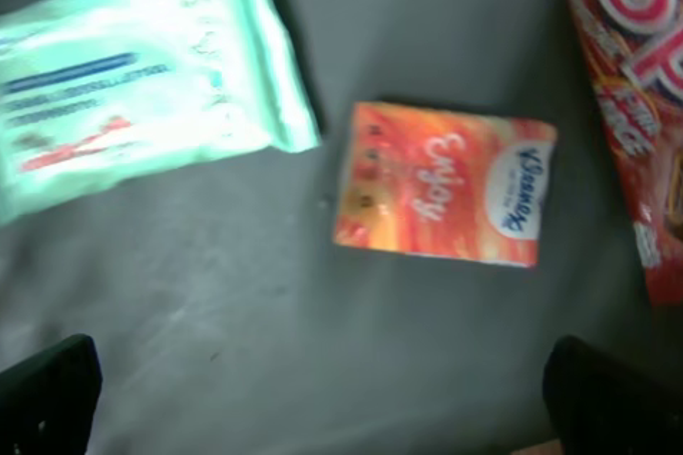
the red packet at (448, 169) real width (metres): 0.07
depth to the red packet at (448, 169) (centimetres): 16
